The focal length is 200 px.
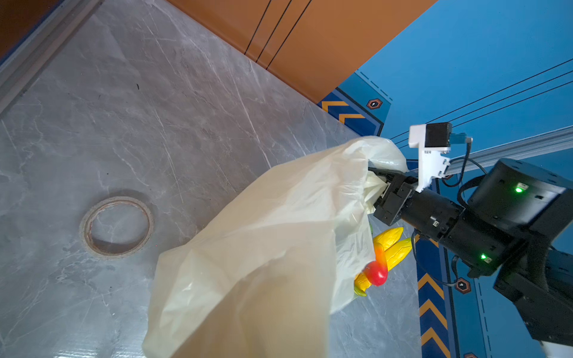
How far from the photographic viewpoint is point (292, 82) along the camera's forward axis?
2.105 ft

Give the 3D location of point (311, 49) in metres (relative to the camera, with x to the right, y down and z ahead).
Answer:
(0.087, -0.317, 0.537)

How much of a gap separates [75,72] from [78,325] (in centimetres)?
39.0

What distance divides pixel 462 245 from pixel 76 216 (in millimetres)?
554

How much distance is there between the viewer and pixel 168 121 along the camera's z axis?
0.418m

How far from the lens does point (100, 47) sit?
387 millimetres

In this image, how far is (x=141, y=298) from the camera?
1.088 ft

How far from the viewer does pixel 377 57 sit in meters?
0.522

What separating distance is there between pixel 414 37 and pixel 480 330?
0.813 m

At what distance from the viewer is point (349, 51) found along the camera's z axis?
1.712ft

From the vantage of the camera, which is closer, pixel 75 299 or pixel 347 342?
pixel 75 299

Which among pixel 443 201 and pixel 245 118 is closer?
pixel 443 201

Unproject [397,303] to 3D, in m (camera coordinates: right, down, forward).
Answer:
(0.385, 0.387, 0.649)

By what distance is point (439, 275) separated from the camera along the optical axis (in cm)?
73.8

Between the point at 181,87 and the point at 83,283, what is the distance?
1.231 ft

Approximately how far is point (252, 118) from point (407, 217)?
0.400 metres

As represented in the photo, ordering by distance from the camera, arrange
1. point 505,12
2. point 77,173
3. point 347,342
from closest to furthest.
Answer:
point 77,173 → point 505,12 → point 347,342

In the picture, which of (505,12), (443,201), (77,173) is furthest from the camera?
(505,12)

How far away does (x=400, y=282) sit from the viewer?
2.229ft

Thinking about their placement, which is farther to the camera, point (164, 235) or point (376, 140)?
point (164, 235)

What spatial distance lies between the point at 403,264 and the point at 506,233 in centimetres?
56.6

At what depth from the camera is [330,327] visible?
1.674 ft

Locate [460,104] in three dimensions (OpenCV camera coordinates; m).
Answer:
(0.535, -0.195, 0.591)
